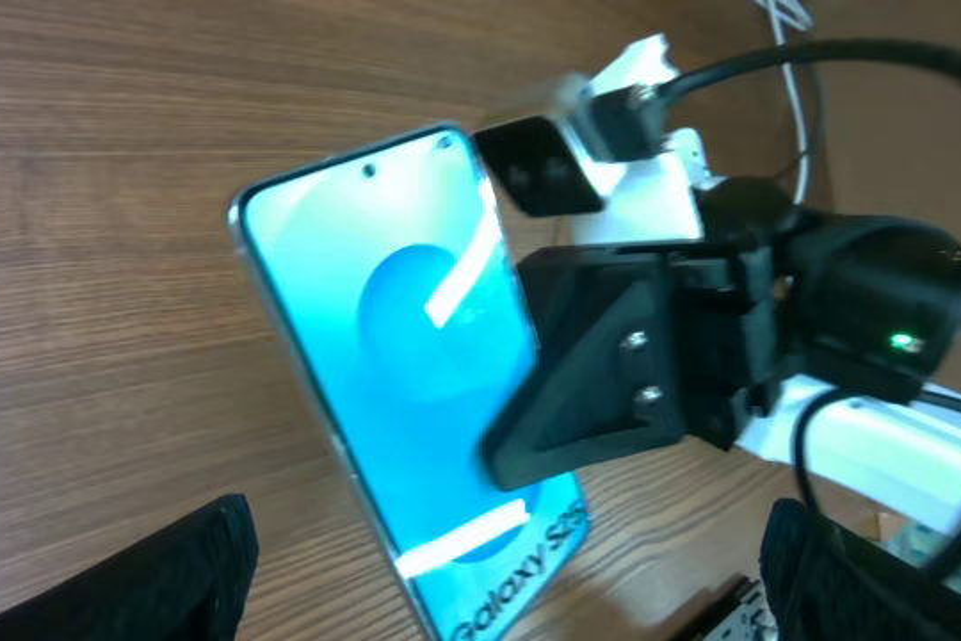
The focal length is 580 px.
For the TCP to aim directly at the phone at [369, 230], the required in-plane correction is 3.6 cm left and 2.9 cm up.
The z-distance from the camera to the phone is 14.3 cm.
